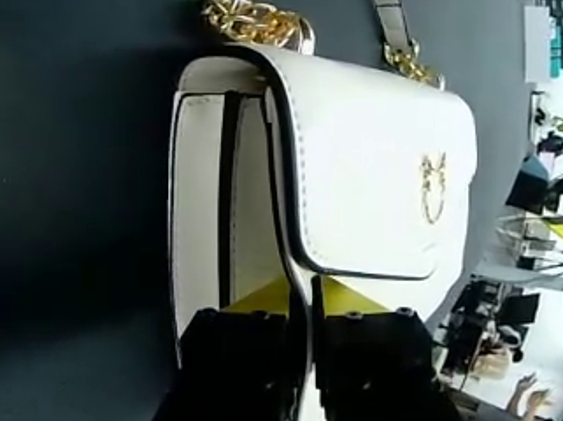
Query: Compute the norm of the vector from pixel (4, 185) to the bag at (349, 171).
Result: 4 inches.
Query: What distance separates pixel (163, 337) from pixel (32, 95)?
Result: 4 inches.
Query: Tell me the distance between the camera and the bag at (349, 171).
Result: 4 inches.
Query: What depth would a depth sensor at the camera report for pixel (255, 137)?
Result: 4 inches.
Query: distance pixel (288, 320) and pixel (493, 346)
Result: 199 inches.
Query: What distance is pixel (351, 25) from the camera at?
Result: 7 inches.
